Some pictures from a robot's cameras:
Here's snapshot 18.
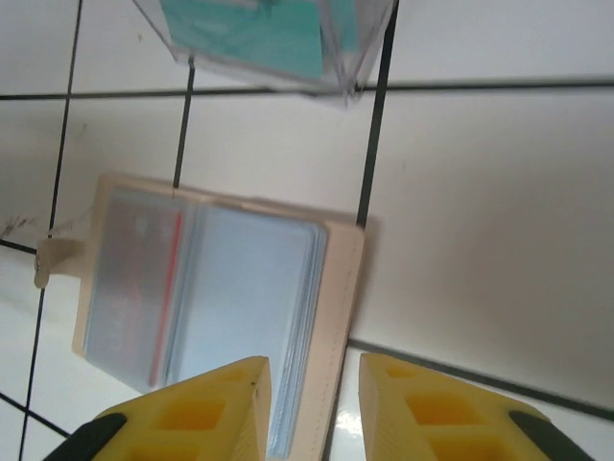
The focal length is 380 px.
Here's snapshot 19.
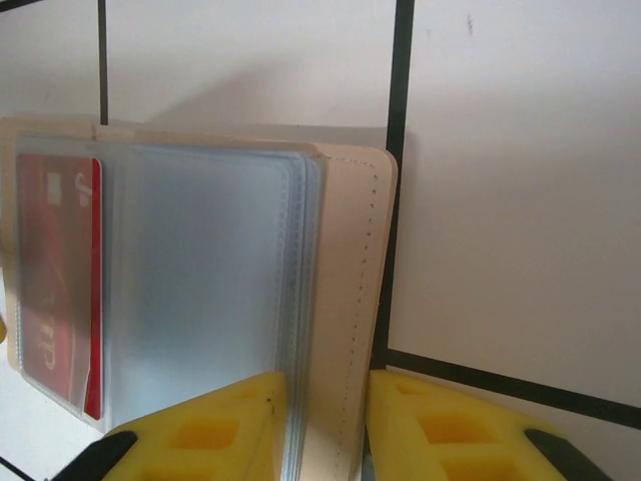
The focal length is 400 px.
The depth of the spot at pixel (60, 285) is 0.13 m.
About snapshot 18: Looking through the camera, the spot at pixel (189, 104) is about 0.19 m away.
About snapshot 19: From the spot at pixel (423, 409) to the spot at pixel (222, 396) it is 0.04 m.
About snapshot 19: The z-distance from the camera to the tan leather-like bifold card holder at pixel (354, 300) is 0.09 m.
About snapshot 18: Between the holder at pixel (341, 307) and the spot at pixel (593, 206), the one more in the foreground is the spot at pixel (593, 206).
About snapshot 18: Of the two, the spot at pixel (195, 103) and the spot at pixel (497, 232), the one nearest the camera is the spot at pixel (497, 232).
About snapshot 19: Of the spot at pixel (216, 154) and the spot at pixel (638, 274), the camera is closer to the spot at pixel (638, 274).
